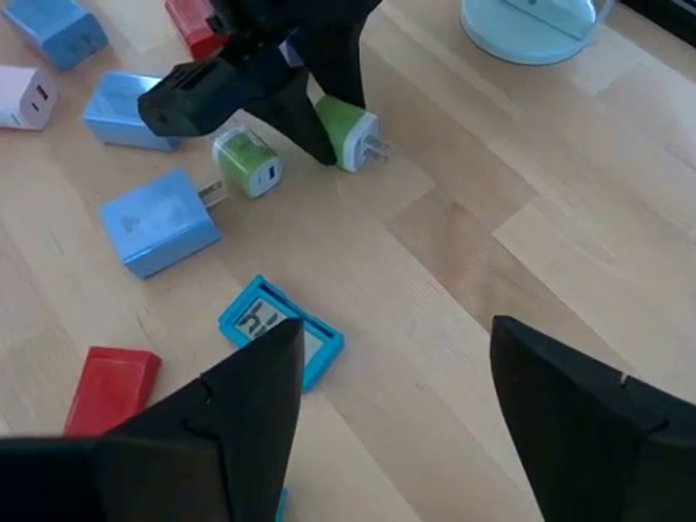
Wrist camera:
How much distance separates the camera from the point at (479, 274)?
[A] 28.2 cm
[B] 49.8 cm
A
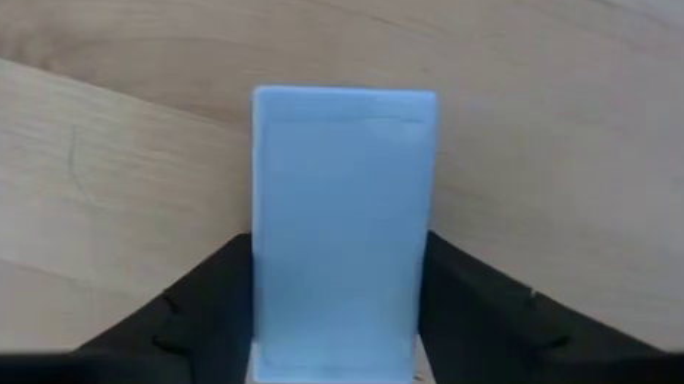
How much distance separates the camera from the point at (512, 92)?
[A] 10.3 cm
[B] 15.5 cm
A
